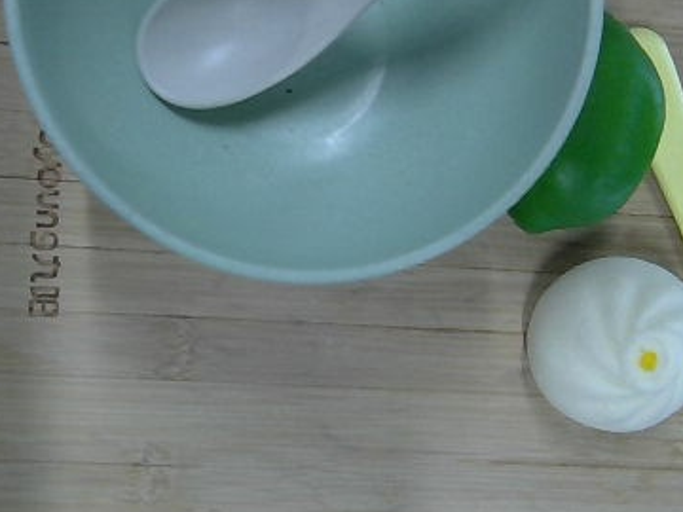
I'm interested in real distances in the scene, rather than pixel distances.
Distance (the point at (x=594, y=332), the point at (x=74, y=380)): 17 centimetres
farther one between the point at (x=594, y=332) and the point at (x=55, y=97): The point at (x=594, y=332)
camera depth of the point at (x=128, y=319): 30 centimetres
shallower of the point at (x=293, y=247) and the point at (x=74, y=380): The point at (x=293, y=247)
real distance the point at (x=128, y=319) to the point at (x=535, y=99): 16 centimetres
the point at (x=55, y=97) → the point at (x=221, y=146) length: 6 centimetres
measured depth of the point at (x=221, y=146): 24 centimetres
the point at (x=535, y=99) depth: 21 centimetres
